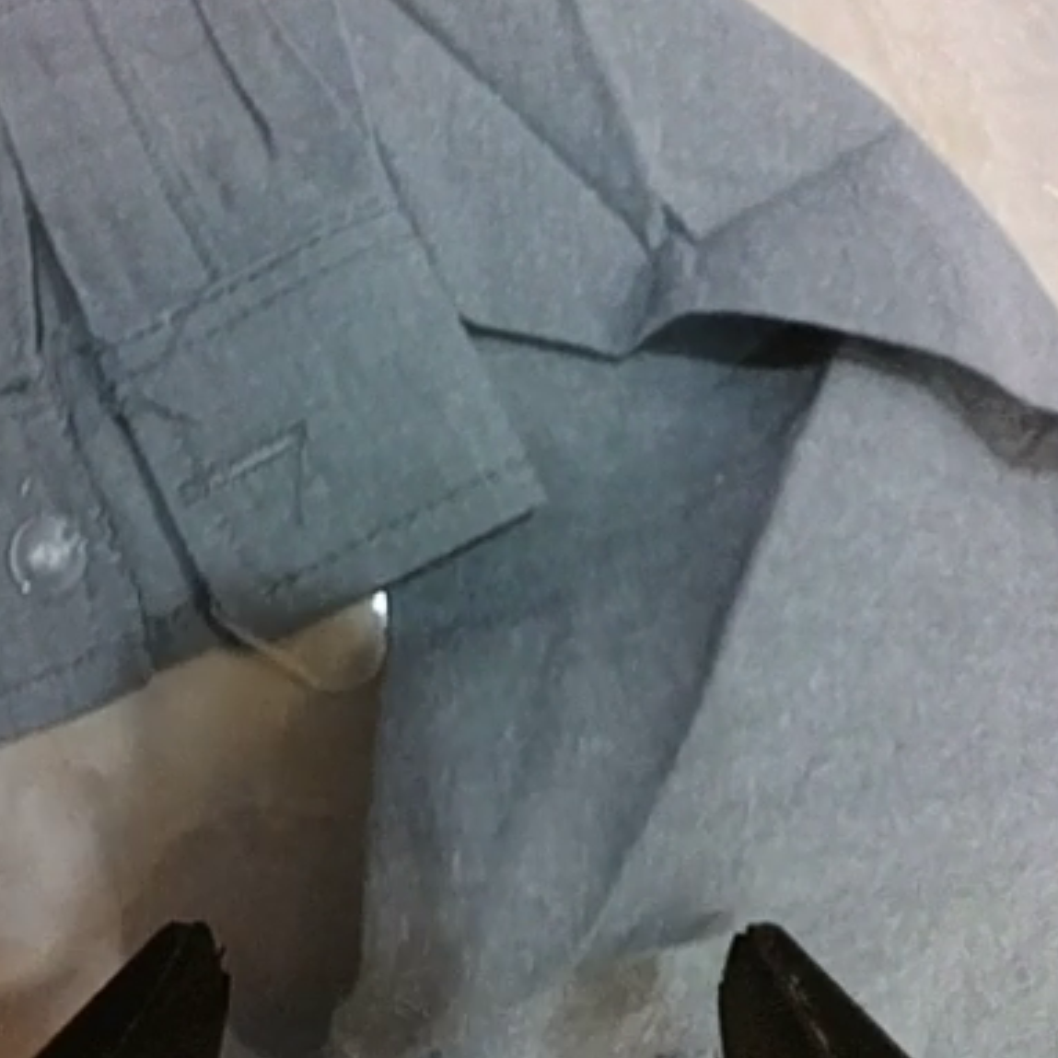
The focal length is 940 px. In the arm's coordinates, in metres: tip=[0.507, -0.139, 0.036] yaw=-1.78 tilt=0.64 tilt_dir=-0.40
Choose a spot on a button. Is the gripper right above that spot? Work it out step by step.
Button: at (48, 553)
Going straight down, the gripper lands at: (447, 926)
Gap right in the picture ~ -0.058 m
Gap up in the picture ~ 0.049 m
Picture right, in the arm's axes = (cos(yaw), sin(yaw)) = (cos(-1.78), sin(-1.78)) = (-0.208, -0.978)
Picture up, in the arm's axes = (-sin(yaw), cos(yaw)) = (0.978, -0.208)
Move = gap right * picture right + gap up * picture up = -0.058 * (-0.208, -0.978) + 0.049 * (0.978, -0.208) = (0.060, 0.047) m
Target = tip + move = (0.507, -0.139) + (0.060, 0.047) = (0.567, -0.092) m
Distance to move = sqrt(0.060**2 + 0.047**2) = 0.076 m
Lined up (within 0.02 m)? 0.076 >= 0.02, so no
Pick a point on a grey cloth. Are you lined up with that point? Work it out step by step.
Grey cloth: at (283, 230)
Going straight down, the gripper lands at: (447, 926)
Gap right in the picture ~ -0.026 m
Gap up in the picture ~ 0.101 m
Picture right, in the arm's axes = (cos(yaw), sin(yaw)) = (cos(-1.78), sin(-1.78)) = (-0.208, -0.978)
Picture up, in the arm's axes = (-sin(yaw), cos(yaw)) = (0.978, -0.208)
Move = gap right * picture right + gap up * picture up = -0.026 * (-0.208, -0.978) + 0.101 * (0.978, -0.208) = (0.104, 0.004) m
Target = tip + move = (0.507, -0.139) + (0.104, 0.004) = (0.611, -0.135) m
Distance to move = sqrt(0.104**2 + 0.004**2) = 0.104 m
Lined up (within 0.02 m)? 0.104 >= 0.02, so no
